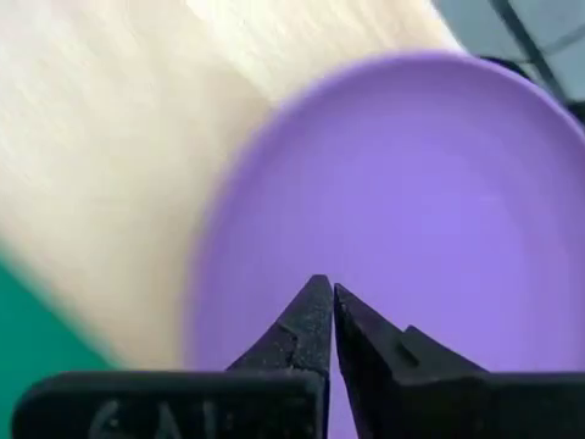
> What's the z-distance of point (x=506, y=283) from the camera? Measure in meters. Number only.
0.181
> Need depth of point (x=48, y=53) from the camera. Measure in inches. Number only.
5.1
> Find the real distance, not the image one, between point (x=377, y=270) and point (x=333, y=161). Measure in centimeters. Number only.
4.8
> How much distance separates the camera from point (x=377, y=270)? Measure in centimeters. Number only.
16.2
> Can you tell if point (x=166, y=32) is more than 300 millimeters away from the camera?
No
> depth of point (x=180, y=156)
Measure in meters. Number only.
0.141
